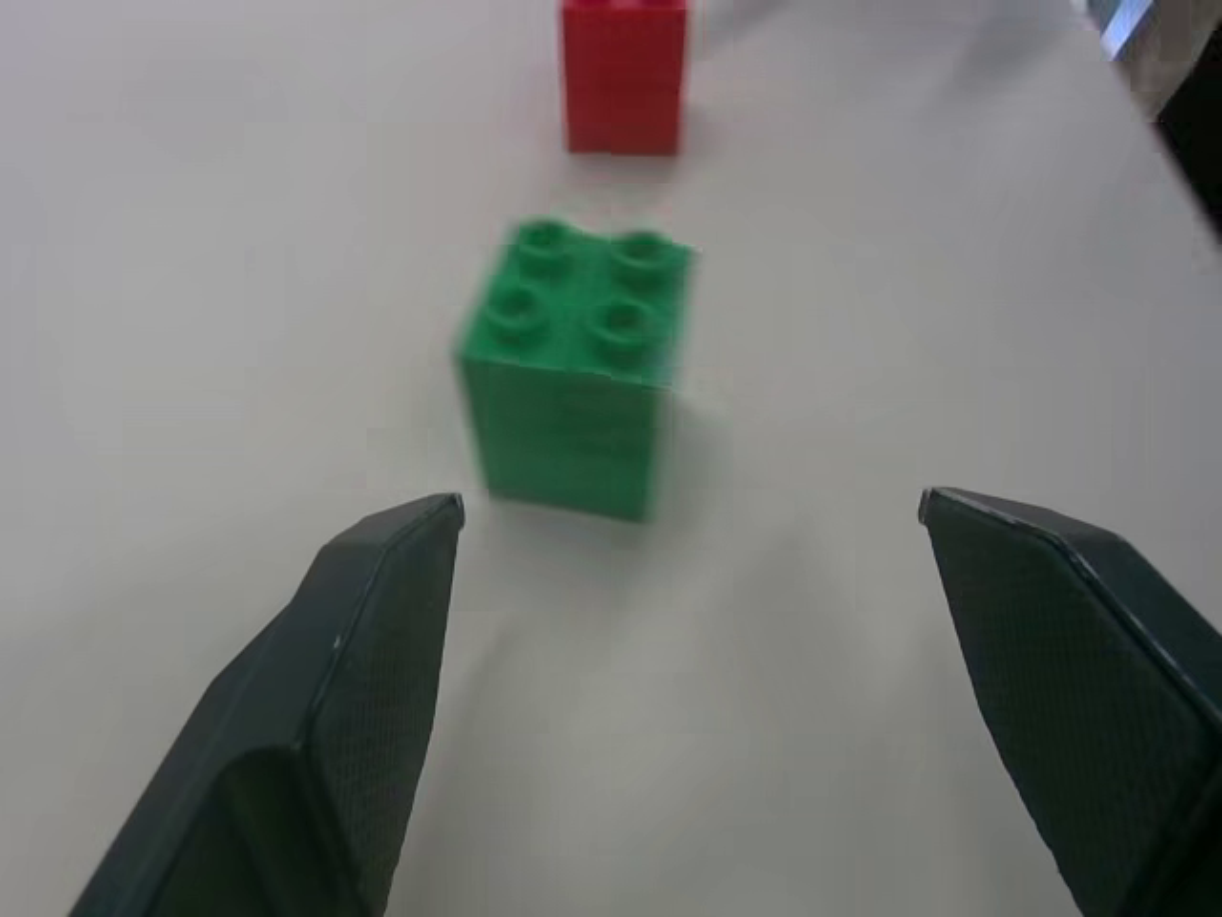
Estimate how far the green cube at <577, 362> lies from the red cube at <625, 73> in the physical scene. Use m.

0.112 meters

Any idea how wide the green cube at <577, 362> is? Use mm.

29 millimeters

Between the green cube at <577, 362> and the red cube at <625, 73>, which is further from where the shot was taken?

the red cube

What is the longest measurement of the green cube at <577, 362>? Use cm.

4.5 centimeters

